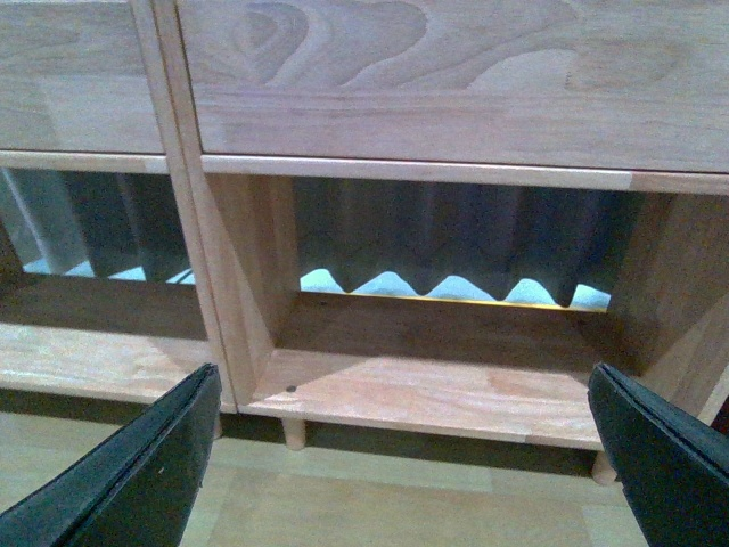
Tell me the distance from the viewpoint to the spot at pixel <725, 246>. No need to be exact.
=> Roughly 47 centimeters
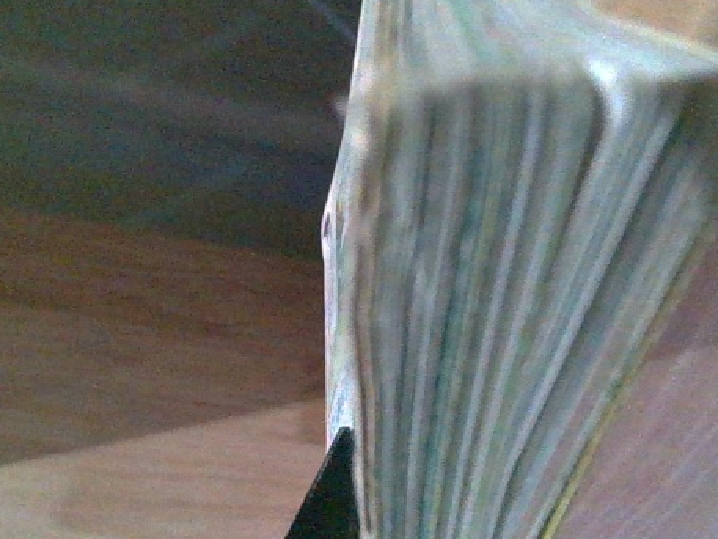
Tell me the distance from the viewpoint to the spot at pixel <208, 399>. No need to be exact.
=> Roughly 35 centimeters
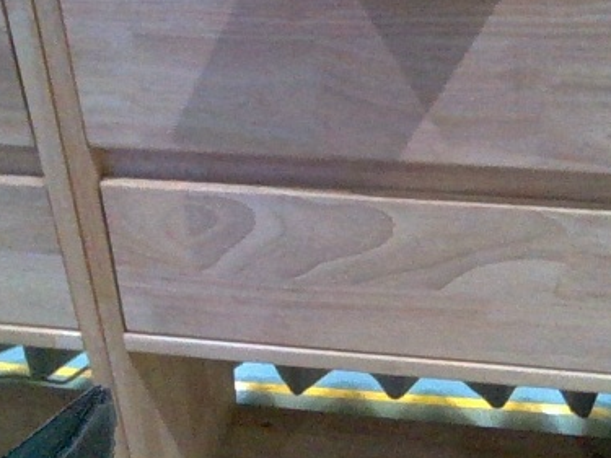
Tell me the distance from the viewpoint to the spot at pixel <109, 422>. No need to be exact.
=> Roughly 10 centimeters
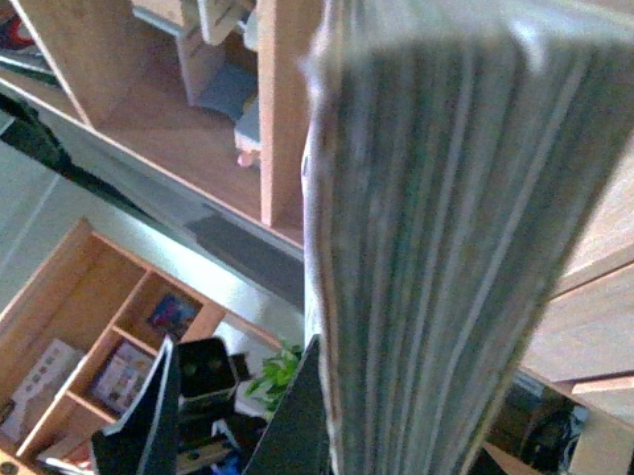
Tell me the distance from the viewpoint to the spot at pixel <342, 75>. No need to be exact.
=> Roughly 7 centimeters
